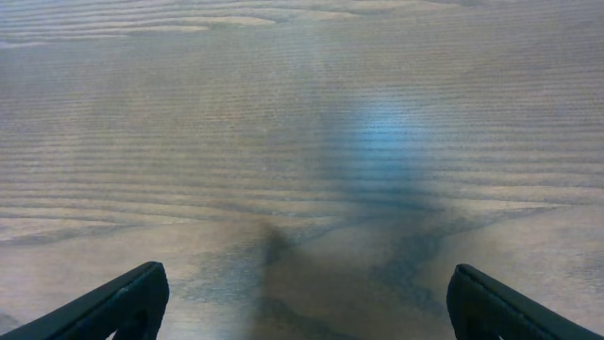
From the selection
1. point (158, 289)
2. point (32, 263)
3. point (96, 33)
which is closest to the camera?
point (158, 289)

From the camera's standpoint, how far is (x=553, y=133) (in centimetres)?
19.7

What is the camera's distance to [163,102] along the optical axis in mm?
244

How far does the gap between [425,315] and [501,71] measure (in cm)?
18.2

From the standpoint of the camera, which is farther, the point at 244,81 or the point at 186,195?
the point at 244,81

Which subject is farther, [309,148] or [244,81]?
[244,81]

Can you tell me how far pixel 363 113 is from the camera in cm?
21.9

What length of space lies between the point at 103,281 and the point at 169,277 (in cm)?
4.2

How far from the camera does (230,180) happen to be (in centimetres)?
20.6

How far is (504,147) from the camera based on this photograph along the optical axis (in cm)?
19.6

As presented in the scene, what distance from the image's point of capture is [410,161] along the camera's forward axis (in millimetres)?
198

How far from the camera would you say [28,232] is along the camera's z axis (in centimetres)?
20.4

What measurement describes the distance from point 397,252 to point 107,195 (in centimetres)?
19.6

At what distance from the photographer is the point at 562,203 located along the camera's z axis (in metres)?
0.177

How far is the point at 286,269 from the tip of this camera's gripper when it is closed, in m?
0.085

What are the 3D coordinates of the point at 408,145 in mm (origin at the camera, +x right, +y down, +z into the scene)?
(69, -16, 204)

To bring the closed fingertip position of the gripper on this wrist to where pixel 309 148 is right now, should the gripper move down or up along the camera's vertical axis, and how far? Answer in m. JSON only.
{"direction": "up", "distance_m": 0.049}

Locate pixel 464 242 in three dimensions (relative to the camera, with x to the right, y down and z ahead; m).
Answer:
(0.091, 0.041, 0.173)

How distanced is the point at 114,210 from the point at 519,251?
0.250 metres

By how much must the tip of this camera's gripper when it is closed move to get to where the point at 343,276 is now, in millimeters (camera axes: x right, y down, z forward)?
(23, 26, 76)

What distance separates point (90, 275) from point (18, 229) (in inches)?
2.73

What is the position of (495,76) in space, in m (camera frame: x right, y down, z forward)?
(0.140, -0.069, 0.222)

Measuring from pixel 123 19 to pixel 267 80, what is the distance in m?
0.178

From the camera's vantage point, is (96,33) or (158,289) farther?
(96,33)

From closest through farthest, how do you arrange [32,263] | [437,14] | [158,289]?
[158,289] → [32,263] → [437,14]

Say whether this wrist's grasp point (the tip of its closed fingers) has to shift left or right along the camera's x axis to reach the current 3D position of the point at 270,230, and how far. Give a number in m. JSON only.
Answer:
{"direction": "left", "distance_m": 0.020}

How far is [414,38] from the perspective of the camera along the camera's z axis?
247 mm
